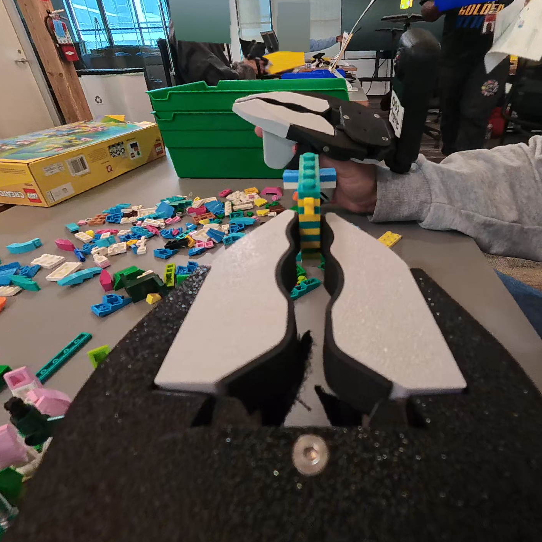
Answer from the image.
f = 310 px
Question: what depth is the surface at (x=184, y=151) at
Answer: around 47.7 centimeters

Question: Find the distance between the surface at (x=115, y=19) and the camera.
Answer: around 488.4 centimeters

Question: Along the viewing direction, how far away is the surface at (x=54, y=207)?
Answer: around 44.9 centimeters

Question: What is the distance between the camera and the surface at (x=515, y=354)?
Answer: around 18.7 centimeters

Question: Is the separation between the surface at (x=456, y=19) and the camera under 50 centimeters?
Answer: no

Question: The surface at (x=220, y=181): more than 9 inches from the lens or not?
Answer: yes

